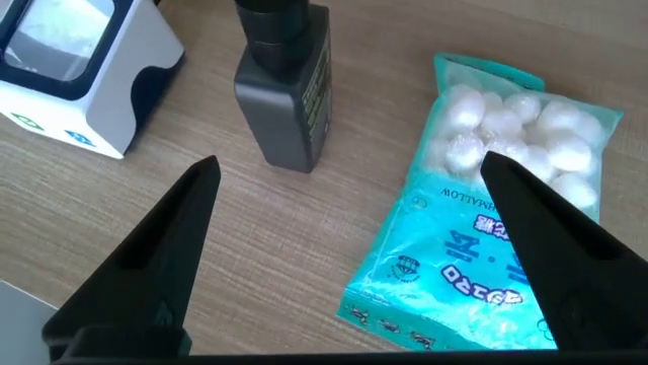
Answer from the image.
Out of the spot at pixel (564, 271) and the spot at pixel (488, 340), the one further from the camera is the spot at pixel (488, 340).
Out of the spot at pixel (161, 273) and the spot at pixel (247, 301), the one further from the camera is the spot at pixel (247, 301).
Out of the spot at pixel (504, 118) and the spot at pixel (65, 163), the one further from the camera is the spot at pixel (65, 163).
